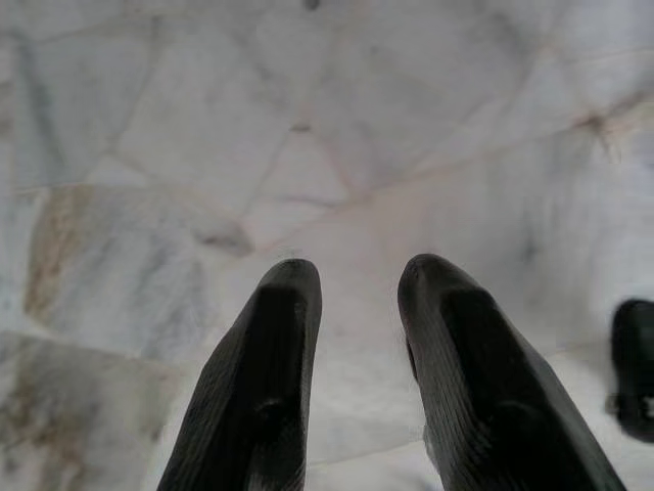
the pale marble floor at 203,124 distance from viewpoint:
0.828 metres
distance from camera to the spot at pixel 427,246:
0.685 metres
the spot at pixel 477,293 distance from lens:
0.075 metres
the spot at pixel 599,324 depth value:
0.622 metres
the spot at pixel 85,474 distance from the pale marble floor at 203,124:
0.763 metres
real distance the spot at pixel 353,472 to the spot at pixel 427,246:
0.399 metres
camera depth of the spot at pixel 353,472:
0.695 metres
camera-to-spot at pixel 85,474 distance:
0.862 metres
